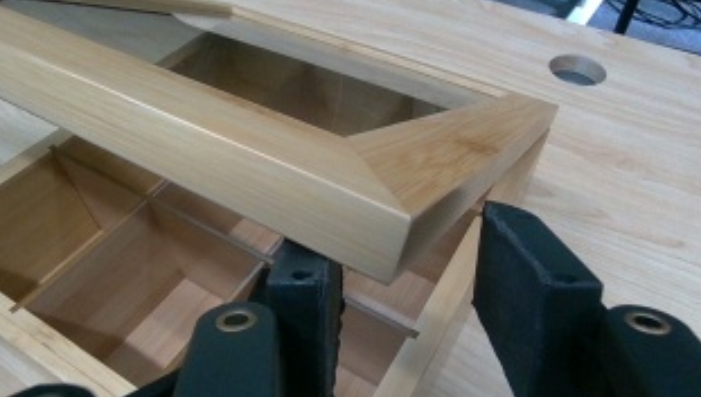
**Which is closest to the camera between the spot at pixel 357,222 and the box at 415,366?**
spot at pixel 357,222

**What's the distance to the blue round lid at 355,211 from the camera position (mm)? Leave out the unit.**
blue round lid not visible

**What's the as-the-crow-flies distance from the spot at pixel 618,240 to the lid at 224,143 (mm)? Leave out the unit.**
294

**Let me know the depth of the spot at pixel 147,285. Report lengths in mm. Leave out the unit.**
258

